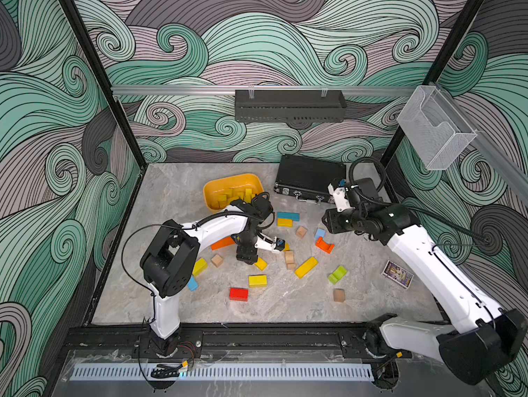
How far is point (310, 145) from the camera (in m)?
1.21
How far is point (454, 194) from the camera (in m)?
0.85
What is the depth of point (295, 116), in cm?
93.6
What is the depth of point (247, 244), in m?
0.78
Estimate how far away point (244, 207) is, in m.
0.67
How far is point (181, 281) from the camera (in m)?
0.51
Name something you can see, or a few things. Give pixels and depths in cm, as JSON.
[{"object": "yellow block near red", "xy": [259, 281], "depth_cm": 84.6}, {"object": "yellow block under teal", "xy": [281, 223], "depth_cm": 101.7}, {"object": "white cable duct", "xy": [340, 371], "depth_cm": 71.4}, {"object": "orange arch block", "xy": [320, 243], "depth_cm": 95.3}, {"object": "green arch block", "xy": [340, 273], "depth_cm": 86.8}, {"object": "natural wood square block", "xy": [301, 231], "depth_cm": 97.3}]
